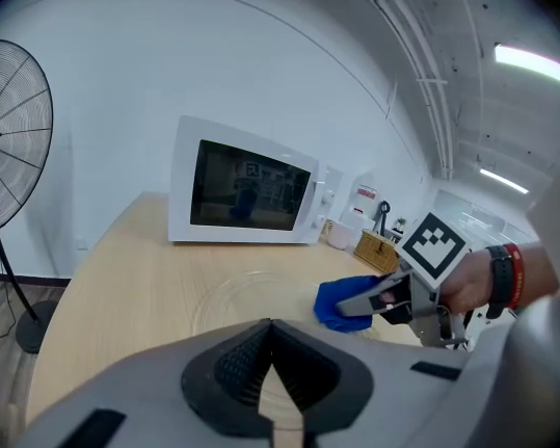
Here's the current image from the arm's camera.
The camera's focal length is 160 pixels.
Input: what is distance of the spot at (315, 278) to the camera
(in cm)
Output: approx. 34.0 cm
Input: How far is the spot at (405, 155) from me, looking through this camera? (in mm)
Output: approx. 2028 mm
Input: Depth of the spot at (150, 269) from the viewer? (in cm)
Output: approx. 20.7 cm
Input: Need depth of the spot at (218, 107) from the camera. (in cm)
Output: approx. 78.7 cm
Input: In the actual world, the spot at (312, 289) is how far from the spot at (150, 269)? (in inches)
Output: approx. 11.9 in
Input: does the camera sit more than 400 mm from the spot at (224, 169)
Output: no
